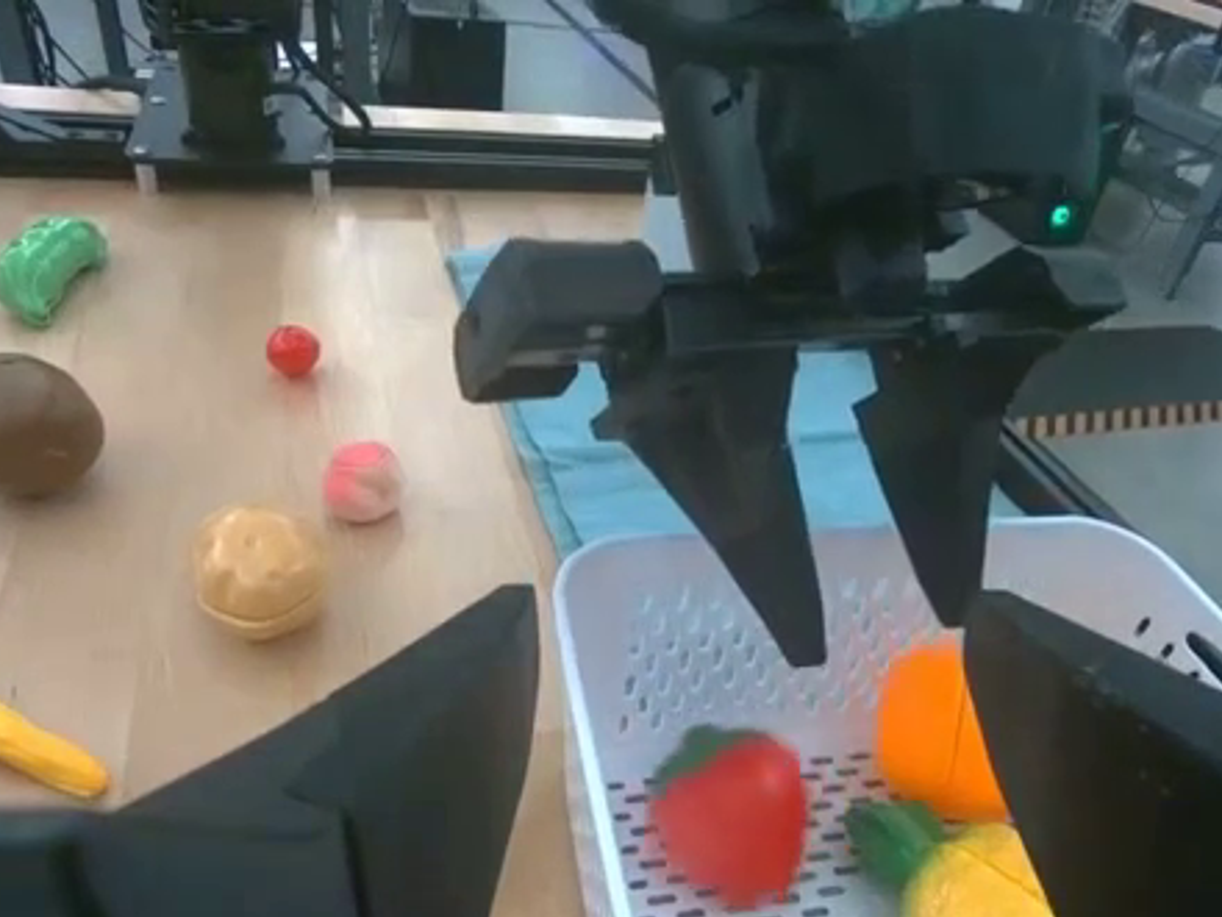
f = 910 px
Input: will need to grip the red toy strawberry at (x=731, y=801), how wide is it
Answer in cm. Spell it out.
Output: four centimetres
